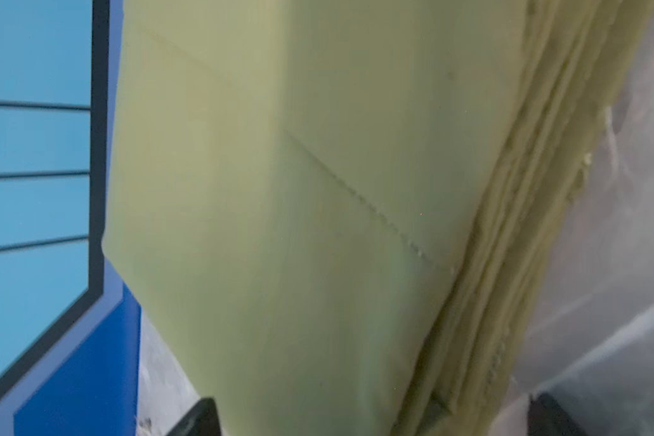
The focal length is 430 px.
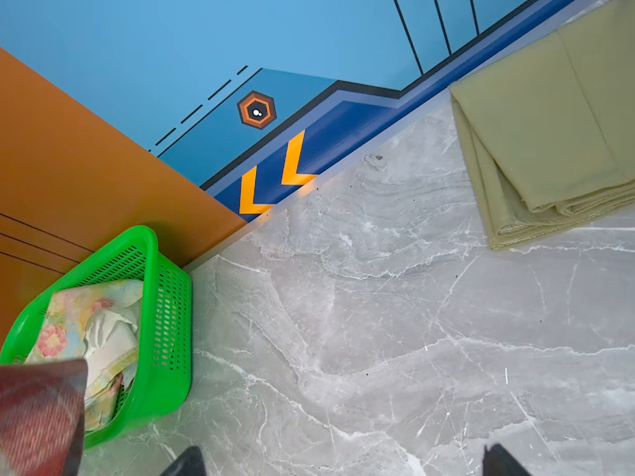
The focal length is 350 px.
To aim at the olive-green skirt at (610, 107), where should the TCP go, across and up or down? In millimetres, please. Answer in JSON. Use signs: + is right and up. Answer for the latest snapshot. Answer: {"right_mm": 236, "up_mm": 68}
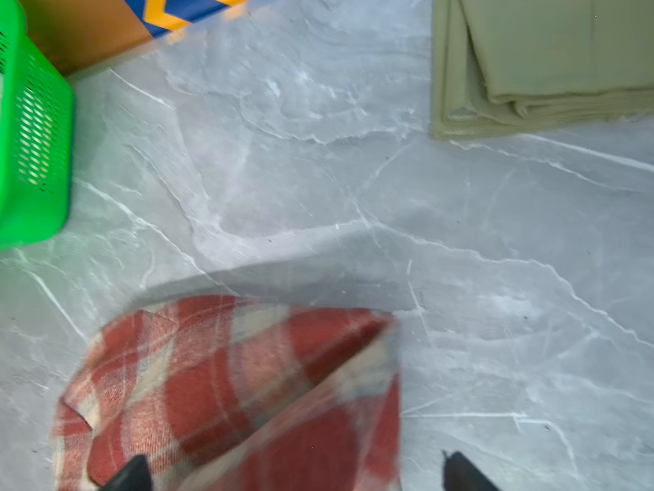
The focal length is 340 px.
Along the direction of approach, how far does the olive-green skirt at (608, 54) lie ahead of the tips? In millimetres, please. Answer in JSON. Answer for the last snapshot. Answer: {"estimate_mm": 220}
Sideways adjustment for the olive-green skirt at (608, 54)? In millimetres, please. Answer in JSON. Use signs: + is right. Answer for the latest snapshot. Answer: {"right_mm": 228}
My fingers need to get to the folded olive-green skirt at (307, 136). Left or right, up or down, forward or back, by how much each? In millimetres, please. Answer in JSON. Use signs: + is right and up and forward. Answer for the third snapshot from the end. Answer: {"right_mm": -16, "up_mm": 45, "forward_mm": 43}
